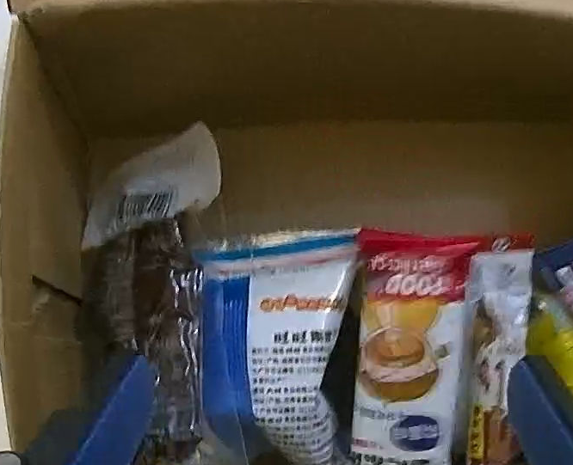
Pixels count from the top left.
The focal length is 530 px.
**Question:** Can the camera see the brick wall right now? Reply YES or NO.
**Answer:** NO

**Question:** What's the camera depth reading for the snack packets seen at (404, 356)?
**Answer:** 17.8 cm

